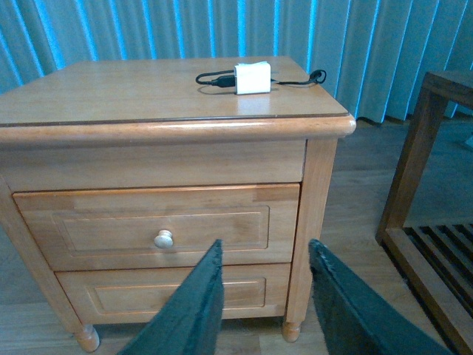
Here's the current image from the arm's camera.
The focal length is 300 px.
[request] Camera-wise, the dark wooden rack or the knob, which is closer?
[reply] the knob
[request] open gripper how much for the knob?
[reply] 2.4 cm
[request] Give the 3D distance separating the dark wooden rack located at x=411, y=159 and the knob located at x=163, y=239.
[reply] 61.0 cm
